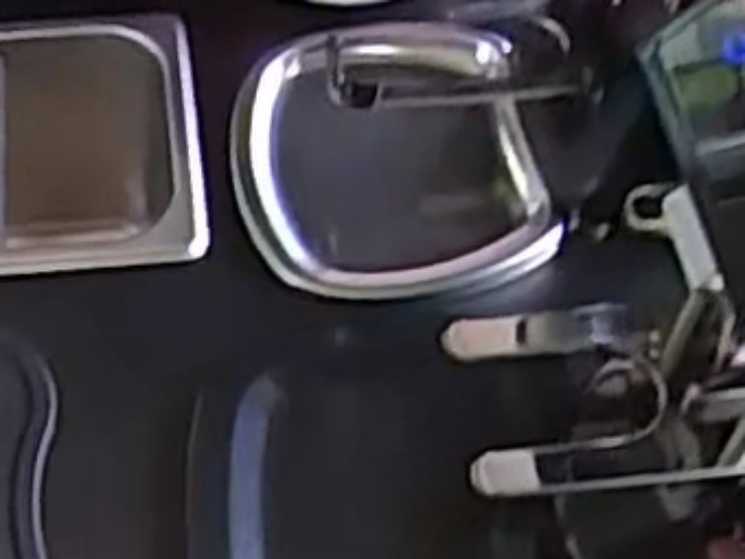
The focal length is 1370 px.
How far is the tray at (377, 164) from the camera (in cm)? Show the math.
Opposite edges: (230, 170), (544, 172)
Actual span ≈ 15.9 cm
Apparent span = √((544 - 230)² + (172 - 170)²) = 314 px
Distance = focal length · actual span / apparent span = 1370 · 15.9 / 314 = 69.4 cm
